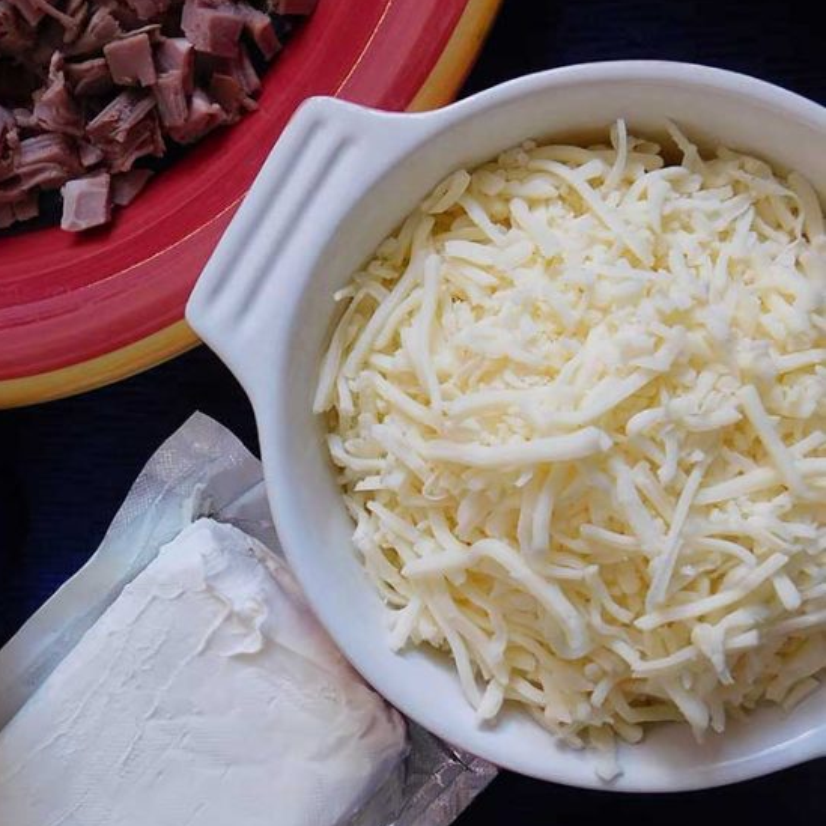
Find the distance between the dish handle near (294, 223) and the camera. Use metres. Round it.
It's about 0.41 metres away.
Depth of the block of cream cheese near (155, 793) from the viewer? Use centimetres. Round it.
Approximately 46 centimetres.
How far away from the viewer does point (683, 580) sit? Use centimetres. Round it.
Point (683, 580) sits about 39 centimetres away.
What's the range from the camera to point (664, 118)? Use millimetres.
Depth: 413 millimetres.
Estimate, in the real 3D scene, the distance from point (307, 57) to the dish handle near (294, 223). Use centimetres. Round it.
Best guess: 5 centimetres.
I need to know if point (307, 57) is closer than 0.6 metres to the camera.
Yes.
